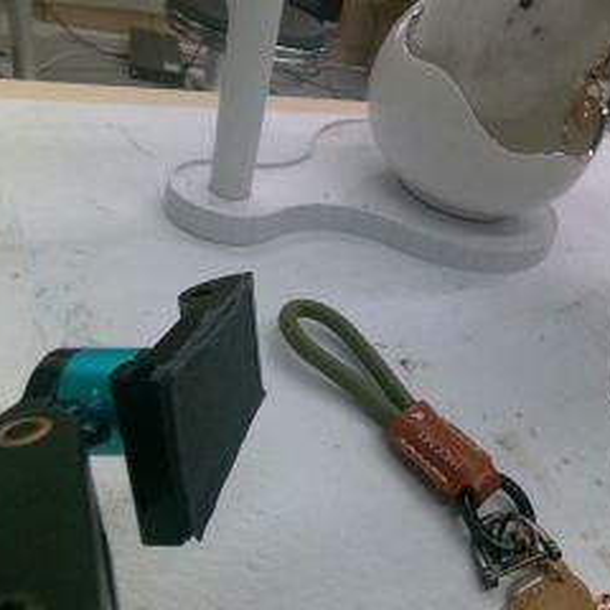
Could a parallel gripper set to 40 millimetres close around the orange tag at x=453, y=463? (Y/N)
Y.
